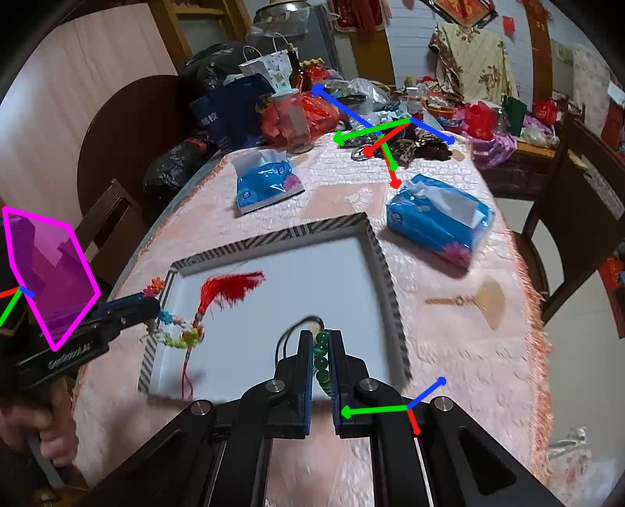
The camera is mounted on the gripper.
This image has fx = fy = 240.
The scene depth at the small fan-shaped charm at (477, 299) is 23.7 centimetres.
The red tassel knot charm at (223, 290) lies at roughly 33.9 centimetres from the camera.
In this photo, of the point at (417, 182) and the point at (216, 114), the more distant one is the point at (216, 114).
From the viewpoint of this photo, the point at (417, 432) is 6.1 centimetres away.
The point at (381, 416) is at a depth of 6.0 centimetres.
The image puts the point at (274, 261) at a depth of 34.8 centimetres.
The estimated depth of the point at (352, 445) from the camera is 18.5 centimetres.
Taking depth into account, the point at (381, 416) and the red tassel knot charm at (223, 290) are 31.9 centimetres apart.
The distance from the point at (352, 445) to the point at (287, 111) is 66.7 centimetres.
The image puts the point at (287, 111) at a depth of 50.2 centimetres.
